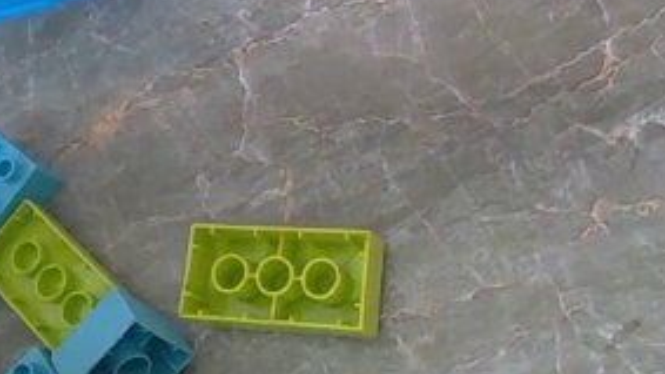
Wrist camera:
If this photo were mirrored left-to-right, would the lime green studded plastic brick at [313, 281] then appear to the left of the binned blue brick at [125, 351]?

yes

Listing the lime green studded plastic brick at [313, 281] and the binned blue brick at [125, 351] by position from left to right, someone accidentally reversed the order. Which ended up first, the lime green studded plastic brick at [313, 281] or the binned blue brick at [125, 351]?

the lime green studded plastic brick

